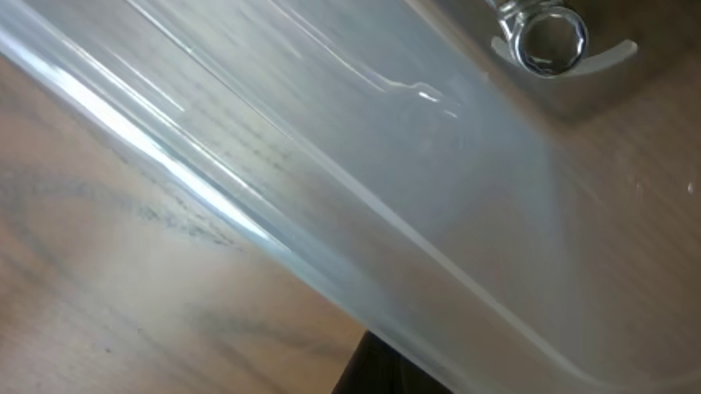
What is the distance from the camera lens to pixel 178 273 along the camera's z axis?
21.4cm

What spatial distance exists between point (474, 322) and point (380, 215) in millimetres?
60

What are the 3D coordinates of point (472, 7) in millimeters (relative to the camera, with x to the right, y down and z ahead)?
(33, -51, 136)

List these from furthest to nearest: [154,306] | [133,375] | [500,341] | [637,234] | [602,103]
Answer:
1. [133,375]
2. [154,306]
3. [500,341]
4. [637,234]
5. [602,103]

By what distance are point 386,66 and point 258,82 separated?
0.04m

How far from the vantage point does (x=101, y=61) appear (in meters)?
0.17

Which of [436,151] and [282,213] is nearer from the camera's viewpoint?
[436,151]

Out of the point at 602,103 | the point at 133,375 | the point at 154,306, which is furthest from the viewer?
the point at 133,375

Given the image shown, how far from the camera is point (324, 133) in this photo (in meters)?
0.17

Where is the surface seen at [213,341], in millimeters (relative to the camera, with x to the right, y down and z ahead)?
(-59, 63, 234)

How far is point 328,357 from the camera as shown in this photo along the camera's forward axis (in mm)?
227

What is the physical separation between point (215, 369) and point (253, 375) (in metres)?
0.02

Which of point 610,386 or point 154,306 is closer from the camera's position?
point 610,386

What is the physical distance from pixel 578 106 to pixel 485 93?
27mm

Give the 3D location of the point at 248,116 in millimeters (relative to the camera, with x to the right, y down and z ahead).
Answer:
(-32, -26, 169)

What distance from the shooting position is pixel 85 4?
15.8cm

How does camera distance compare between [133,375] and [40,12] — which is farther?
[133,375]

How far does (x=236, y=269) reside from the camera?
0.681ft

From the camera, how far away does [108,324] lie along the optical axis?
23.9cm

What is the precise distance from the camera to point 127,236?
0.682 feet

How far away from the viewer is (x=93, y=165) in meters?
0.19

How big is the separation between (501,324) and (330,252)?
7.2 cm

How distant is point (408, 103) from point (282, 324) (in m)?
0.11
